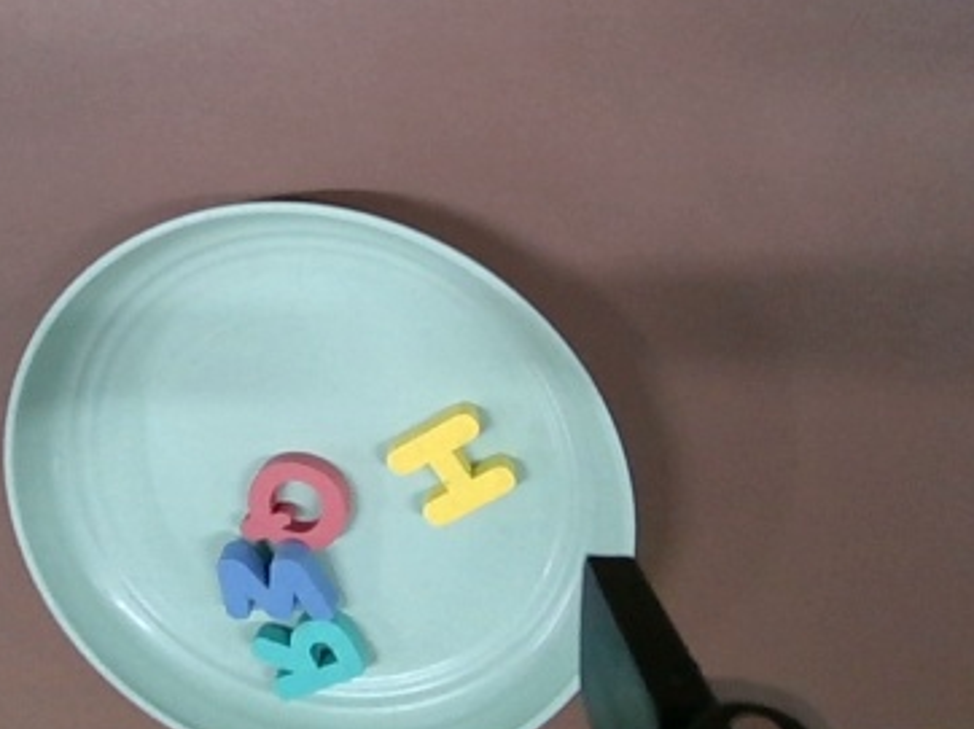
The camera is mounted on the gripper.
In the photo, the blue letter at [270, 579] is found to the left of the gripper.
The mint green plate at [98, 445] is located 20.3 centimeters from the end effector's fingertips.
The gap between the jaw tips and the teal letter at [316, 652] is about 20.9 centimeters.
The fingertips would draw even with the blue letter at [270, 579] after a forward move of 17.0 centimeters.
